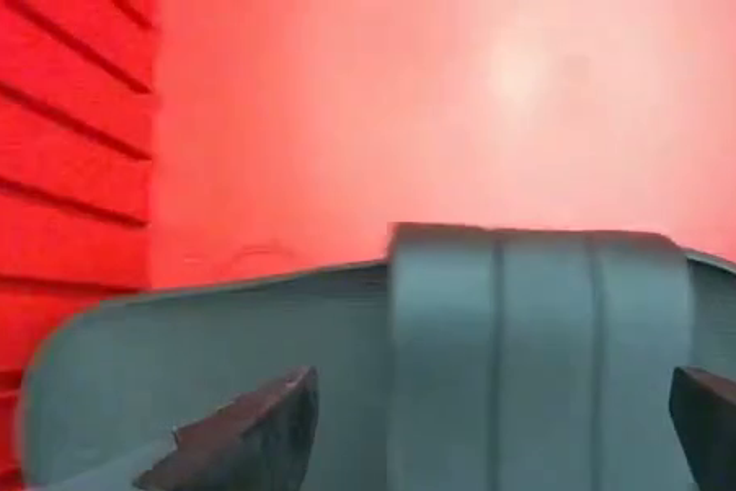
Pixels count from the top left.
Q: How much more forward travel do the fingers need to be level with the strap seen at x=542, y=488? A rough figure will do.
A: Roughly 2cm.
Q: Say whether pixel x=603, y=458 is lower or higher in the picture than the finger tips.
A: Pixel x=603, y=458 is lower in the picture.
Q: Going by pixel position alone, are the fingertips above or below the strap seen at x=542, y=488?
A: The fingertips appear above the strap seen at x=542, y=488 in the 2D image.
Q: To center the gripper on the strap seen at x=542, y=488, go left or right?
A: That's right.
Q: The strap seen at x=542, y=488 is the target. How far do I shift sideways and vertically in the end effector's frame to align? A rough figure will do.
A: Shift 2cm to the right and 5cm down.
